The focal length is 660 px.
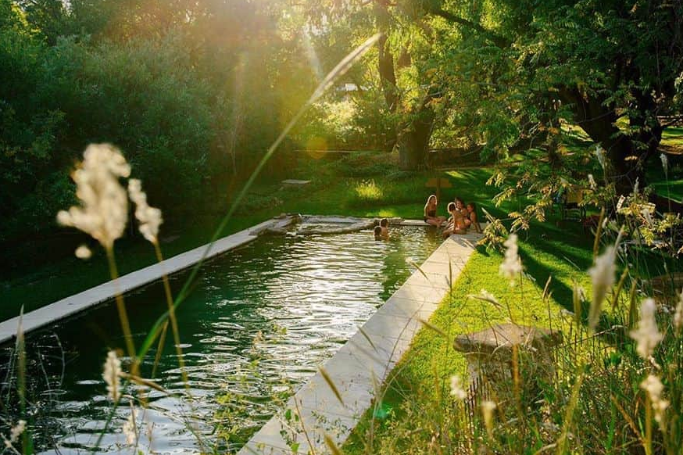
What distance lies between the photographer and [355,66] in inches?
1519

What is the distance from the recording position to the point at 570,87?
9927 mm

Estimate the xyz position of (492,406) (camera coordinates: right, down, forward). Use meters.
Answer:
(0.31, 0.36, 1.34)

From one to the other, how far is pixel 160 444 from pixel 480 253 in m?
8.75

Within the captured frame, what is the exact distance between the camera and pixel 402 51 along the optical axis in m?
24.2

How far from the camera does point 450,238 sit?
48.4 ft

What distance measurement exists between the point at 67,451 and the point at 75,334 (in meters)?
3.45

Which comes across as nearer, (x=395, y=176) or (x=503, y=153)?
(x=503, y=153)

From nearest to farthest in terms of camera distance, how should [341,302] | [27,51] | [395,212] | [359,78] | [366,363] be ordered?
[366,363] → [341,302] → [27,51] → [395,212] → [359,78]

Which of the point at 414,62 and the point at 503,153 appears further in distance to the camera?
the point at 414,62

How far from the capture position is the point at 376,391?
1.98 meters

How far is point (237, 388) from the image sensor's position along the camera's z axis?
692 centimetres

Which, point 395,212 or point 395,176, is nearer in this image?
point 395,212

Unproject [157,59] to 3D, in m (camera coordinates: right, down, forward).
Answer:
(-4.68, -4.26, 16.83)

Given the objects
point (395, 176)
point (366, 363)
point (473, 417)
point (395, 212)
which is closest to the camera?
point (473, 417)

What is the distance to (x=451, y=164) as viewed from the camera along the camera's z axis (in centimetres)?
2860

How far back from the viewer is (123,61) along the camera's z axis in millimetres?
15571

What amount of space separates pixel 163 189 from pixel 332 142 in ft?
54.4

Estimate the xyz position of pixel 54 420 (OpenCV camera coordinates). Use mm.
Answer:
(-2627, 1761, 6119)

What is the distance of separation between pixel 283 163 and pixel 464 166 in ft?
25.6

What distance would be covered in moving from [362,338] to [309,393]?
193cm

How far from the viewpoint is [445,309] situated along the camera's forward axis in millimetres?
8974

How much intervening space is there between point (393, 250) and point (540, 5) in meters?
5.49
